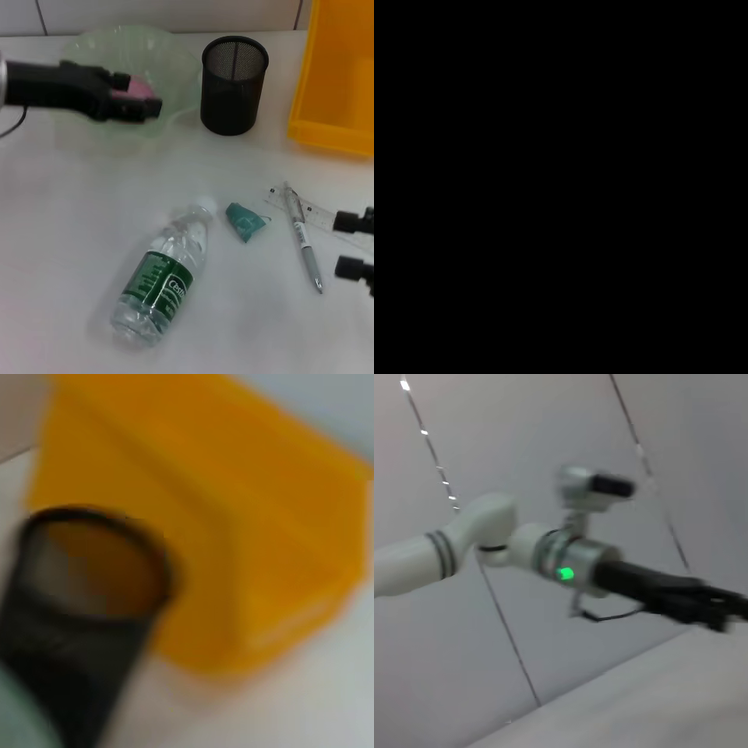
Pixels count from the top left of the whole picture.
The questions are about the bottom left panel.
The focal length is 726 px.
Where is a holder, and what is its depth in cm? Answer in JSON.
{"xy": [84, 617], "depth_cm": 30.3}
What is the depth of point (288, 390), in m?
0.833
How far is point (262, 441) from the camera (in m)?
0.522
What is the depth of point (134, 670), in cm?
34.2
